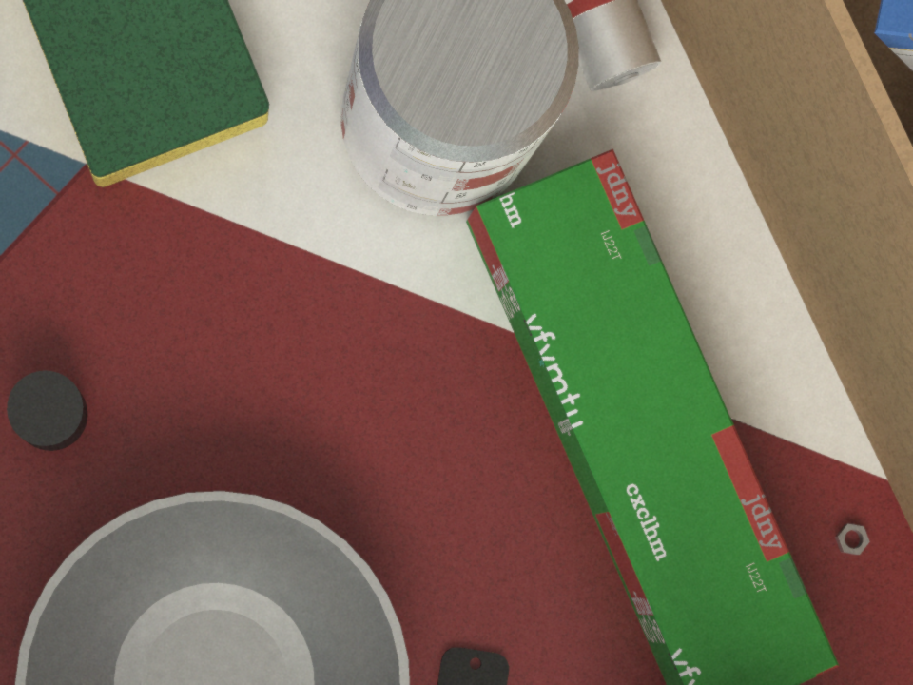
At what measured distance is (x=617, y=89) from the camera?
903mm

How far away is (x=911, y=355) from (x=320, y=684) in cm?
22.4

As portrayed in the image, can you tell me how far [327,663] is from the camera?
86.9 centimetres

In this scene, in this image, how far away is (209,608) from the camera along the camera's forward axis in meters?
0.872

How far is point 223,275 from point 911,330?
0.774 feet

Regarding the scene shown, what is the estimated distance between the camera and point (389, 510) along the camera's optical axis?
88.5 centimetres

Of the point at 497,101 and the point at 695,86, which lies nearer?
the point at 497,101

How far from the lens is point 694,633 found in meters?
0.849

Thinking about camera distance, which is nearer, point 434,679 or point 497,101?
point 497,101

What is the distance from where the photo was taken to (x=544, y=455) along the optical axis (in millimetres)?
891

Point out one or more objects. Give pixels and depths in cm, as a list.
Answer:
- can [455, 96]: 77.4 cm
- battery [612, 41]: 87.8 cm

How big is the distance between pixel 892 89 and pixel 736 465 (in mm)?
151

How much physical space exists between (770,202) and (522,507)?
0.436ft

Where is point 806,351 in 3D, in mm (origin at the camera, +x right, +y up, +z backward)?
(120, -3, -901)

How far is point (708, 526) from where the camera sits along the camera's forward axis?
2.797ft

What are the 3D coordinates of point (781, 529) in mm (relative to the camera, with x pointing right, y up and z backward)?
(111, -64, -896)

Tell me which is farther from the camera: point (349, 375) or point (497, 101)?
point (349, 375)

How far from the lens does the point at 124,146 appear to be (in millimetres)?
859
